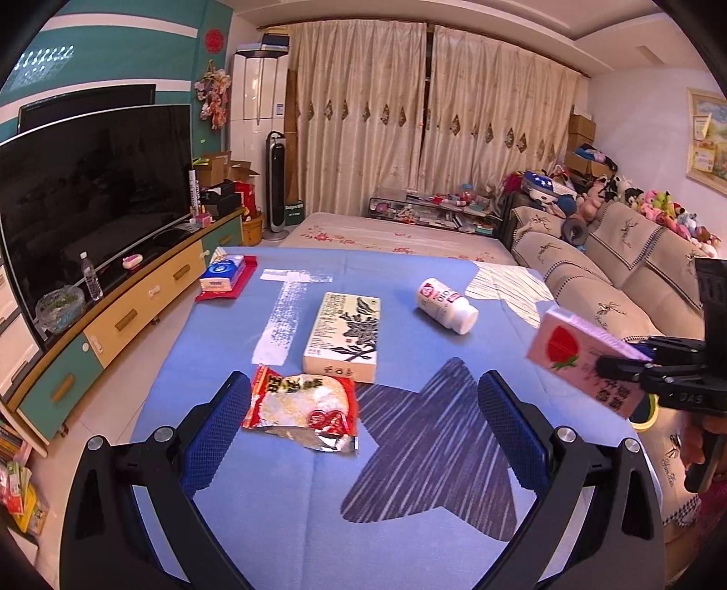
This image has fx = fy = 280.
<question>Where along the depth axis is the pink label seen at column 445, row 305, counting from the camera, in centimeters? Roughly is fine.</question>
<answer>35 centimeters.</answer>
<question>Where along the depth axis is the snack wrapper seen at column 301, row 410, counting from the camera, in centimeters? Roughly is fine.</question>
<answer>23 centimeters.</answer>
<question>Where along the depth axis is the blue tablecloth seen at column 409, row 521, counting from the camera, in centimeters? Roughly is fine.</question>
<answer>16 centimeters.</answer>
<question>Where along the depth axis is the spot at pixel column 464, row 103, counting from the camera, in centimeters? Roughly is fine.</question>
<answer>210 centimeters.</answer>
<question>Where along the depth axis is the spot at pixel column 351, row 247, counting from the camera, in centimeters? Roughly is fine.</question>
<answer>191 centimeters.</answer>
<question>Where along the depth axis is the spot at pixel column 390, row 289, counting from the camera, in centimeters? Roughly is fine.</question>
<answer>43 centimeters.</answer>
